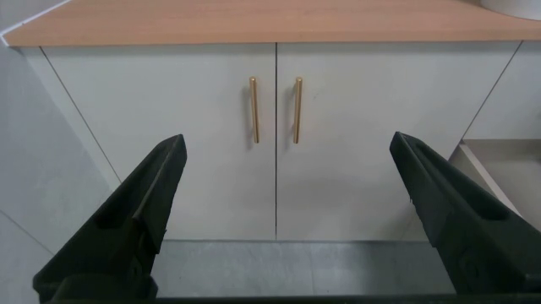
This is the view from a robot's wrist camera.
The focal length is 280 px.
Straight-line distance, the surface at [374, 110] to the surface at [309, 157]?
16.7 cm
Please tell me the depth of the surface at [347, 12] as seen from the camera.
49.9 cm
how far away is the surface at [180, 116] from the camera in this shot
52.9 cm
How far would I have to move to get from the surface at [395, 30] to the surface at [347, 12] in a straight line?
11.6 cm
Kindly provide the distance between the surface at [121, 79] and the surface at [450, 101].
59.6 cm
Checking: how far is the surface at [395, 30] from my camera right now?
42.1 cm
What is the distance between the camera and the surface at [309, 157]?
61.3 cm
